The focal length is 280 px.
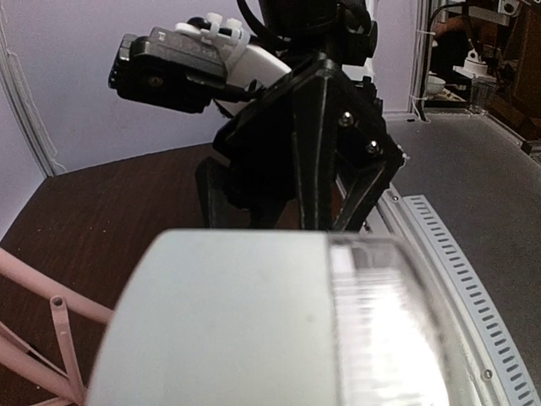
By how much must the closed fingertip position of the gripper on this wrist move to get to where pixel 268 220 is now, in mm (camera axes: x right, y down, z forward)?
(-8, -47, 99)

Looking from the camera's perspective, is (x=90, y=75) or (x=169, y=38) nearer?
(x=169, y=38)

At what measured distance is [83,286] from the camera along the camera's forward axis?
1.067 ft

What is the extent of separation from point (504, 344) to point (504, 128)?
641 mm

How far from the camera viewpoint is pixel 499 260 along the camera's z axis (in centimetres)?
29.6

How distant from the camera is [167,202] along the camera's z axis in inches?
17.72

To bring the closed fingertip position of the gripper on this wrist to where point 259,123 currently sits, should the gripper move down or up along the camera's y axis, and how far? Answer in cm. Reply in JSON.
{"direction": "up", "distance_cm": 10.0}

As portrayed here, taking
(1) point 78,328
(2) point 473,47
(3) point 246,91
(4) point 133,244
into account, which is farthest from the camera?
(2) point 473,47

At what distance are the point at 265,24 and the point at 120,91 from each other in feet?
0.387

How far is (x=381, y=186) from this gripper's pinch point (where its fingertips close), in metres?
0.087

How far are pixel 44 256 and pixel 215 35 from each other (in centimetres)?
48.0

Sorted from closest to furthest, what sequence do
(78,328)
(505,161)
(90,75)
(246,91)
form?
(246,91), (78,328), (505,161), (90,75)

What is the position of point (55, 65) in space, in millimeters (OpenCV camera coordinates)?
(-533, -349, 475)

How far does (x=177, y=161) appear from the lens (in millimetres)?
554

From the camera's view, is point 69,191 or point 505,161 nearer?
point 505,161

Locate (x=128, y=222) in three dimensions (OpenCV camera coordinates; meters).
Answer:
(-0.244, 0.017, 0.422)

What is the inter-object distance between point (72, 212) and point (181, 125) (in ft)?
1.048

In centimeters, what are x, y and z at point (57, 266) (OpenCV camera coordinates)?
(-35.1, 8.7, 35.5)

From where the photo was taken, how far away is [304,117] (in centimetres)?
11.2

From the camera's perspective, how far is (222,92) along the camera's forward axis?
13.1 centimetres

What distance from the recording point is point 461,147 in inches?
20.19

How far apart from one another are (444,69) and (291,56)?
48.09 inches

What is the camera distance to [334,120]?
0.357 feet

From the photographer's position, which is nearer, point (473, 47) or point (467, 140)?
point (467, 140)

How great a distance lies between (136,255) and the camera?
1.200 ft

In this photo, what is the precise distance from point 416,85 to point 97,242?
0.758 m

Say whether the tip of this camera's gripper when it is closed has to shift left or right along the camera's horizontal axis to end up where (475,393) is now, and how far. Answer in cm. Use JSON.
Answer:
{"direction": "right", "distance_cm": 18.6}
